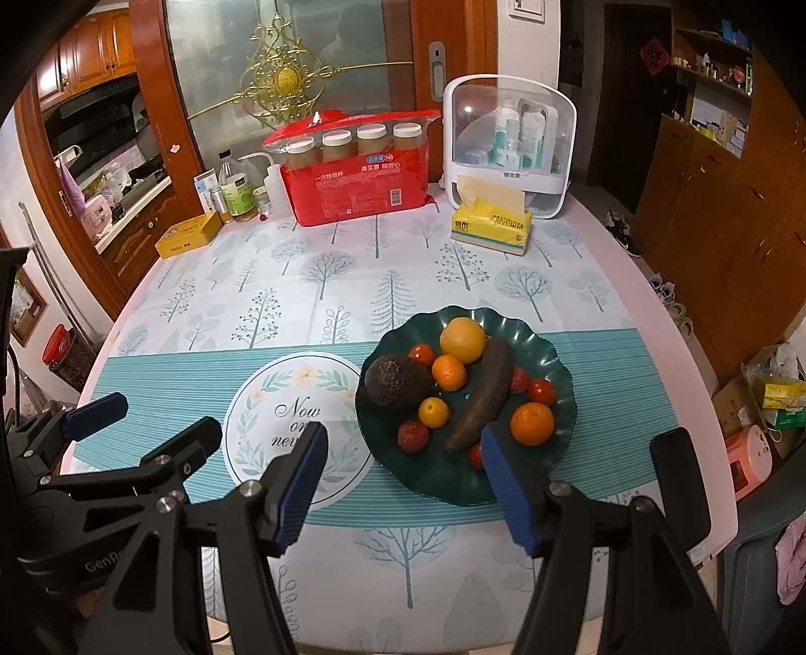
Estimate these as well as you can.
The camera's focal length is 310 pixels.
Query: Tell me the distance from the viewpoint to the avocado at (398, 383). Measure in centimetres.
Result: The avocado at (398, 383) lies at roughly 29.7cm from the camera.
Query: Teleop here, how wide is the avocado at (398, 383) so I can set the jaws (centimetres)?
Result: The width across the avocado at (398, 383) works out to 6.9cm.
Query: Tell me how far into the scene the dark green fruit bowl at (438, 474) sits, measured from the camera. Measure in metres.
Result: The estimated depth of the dark green fruit bowl at (438, 474) from the camera is 0.281m.
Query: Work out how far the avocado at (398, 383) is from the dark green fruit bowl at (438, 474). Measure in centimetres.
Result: Taking depth into account, the avocado at (398, 383) and the dark green fruit bowl at (438, 474) are 9.8cm apart.
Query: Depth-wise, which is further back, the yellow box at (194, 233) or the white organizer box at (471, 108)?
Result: Comparing the white organizer box at (471, 108) and the yellow box at (194, 233), the more distant object is the yellow box.
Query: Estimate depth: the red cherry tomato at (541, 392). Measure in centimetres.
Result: Looking through the camera, the red cherry tomato at (541, 392) is about 30.0cm away.
